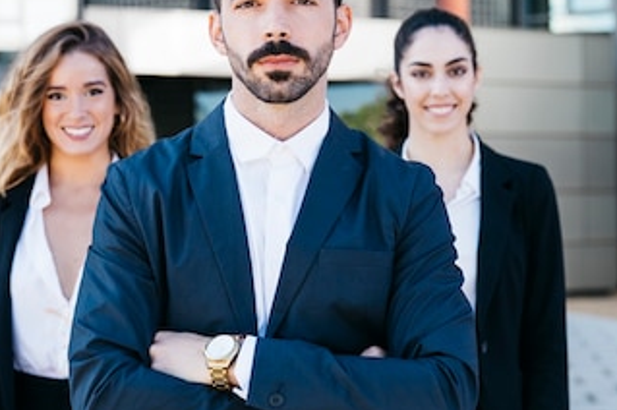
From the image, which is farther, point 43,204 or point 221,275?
point 43,204

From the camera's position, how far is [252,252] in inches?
87.1

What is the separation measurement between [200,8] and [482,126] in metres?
3.81

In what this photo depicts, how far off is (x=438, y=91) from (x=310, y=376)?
1716 millimetres

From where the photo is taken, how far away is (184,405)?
211 cm

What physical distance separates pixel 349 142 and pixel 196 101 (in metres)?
15.2

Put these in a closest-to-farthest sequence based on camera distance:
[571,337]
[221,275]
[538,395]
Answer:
[221,275] → [538,395] → [571,337]

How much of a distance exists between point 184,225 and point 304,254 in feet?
0.67

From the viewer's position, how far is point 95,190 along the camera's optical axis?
3691 millimetres

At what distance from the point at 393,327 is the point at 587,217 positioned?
51.7 ft

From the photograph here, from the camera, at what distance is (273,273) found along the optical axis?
2210mm

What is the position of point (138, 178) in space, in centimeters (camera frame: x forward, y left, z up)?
(225, 28, 4)

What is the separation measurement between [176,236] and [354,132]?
349mm

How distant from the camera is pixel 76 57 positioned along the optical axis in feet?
11.9

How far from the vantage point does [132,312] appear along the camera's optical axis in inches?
85.8

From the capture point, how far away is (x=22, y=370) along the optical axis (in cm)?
341

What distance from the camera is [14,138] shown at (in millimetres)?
3595

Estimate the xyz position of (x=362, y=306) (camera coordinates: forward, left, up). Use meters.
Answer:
(2.20, -0.08, -0.16)

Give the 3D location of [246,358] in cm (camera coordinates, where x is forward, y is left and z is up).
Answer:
(207, 9, -23)

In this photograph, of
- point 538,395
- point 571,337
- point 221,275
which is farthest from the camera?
point 571,337

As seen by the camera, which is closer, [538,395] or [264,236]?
[264,236]

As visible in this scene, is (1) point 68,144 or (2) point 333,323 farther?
(1) point 68,144

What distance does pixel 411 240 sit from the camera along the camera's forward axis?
88.3 inches
